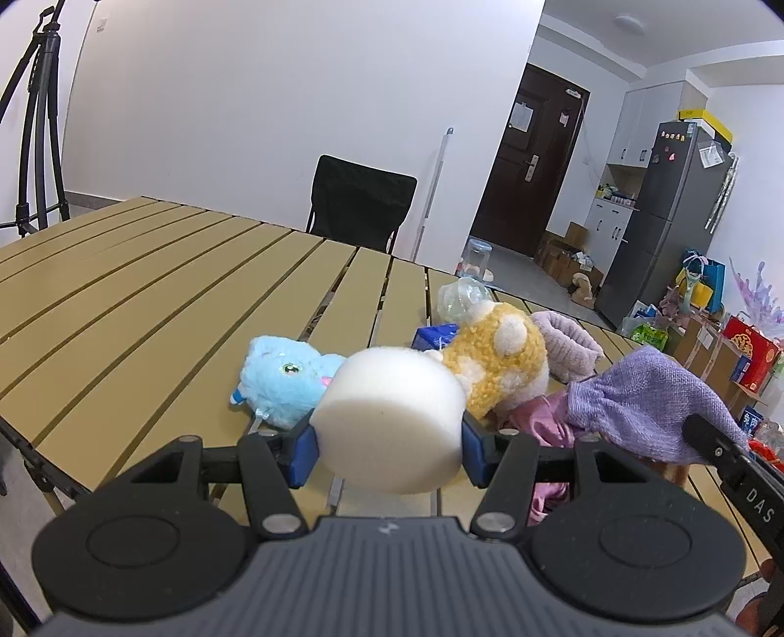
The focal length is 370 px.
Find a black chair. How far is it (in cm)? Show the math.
Position in the image: (360, 201)
Edges: (311, 193), (405, 217)
Apparent span = sqrt((405 - 311)^2 + (217 - 193)^2) = 97 px
Real span: about 34.9 cm
Depth = focal length * real span / apparent span = 370 * 34.9 / 97 = 133.1 cm
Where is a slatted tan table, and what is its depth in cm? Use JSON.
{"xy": [147, 294], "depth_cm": 30.1}
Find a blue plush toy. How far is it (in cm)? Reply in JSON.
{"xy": [284, 382], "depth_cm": 20.5}
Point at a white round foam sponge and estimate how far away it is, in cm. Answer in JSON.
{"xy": [392, 417], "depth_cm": 11.5}
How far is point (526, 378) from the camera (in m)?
0.229
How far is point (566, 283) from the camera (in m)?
3.209
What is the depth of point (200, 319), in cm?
29.4
